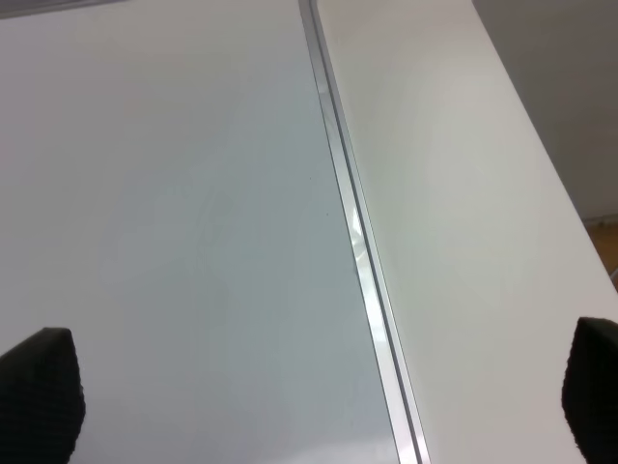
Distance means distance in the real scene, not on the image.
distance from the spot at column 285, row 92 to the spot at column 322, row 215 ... 14 centimeters.
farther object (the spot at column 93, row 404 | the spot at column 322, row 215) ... The spot at column 322, row 215.
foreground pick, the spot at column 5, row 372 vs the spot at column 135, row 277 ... The spot at column 5, row 372.
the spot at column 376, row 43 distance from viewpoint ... 58 centimeters.
